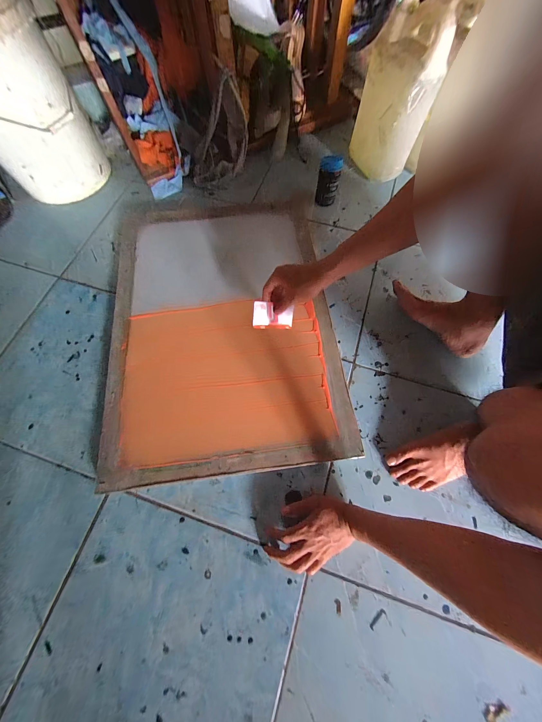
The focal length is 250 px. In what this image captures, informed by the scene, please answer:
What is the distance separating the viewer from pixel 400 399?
0.547 metres

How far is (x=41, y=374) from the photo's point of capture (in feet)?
1.839

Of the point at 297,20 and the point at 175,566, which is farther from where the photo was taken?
the point at 297,20

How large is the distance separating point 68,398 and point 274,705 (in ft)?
2.150

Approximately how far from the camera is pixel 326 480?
1.601 feet

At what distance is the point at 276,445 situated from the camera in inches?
19.29

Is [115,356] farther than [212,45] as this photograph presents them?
No

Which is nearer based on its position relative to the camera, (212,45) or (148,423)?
(148,423)

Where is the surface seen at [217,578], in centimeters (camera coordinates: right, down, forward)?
(-9.4, 38.5, 43.5)

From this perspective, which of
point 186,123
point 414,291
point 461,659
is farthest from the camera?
point 186,123

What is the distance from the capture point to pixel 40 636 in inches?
15.96

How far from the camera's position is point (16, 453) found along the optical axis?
19.79 inches

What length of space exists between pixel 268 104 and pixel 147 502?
44.39 inches

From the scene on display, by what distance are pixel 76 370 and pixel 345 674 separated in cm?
76.2

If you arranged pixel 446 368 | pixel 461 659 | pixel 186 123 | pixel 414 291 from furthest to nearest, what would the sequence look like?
pixel 186 123 > pixel 414 291 > pixel 446 368 > pixel 461 659

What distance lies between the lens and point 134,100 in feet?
2.180

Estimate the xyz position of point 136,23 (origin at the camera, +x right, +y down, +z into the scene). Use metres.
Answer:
(-0.321, -0.808, 0.587)

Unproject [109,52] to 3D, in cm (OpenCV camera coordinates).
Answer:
(-42.0, -80.2, 63.8)

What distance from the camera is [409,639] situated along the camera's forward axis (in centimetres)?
40.2

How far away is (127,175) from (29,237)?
352mm

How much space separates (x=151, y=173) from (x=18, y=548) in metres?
0.970

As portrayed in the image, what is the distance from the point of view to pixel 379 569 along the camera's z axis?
0.443 meters

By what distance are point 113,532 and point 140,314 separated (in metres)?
0.454
